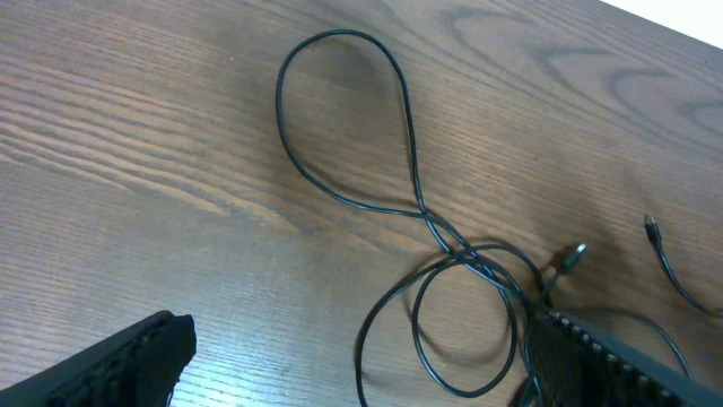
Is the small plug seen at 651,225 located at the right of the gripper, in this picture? Yes.
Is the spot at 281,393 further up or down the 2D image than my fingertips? Down.
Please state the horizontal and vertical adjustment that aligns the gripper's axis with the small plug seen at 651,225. Right 30.3 centimeters, down 11.7 centimeters.
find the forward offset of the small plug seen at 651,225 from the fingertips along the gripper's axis 26.5 centimeters.
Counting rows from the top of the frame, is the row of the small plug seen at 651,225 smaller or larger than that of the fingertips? Smaller.
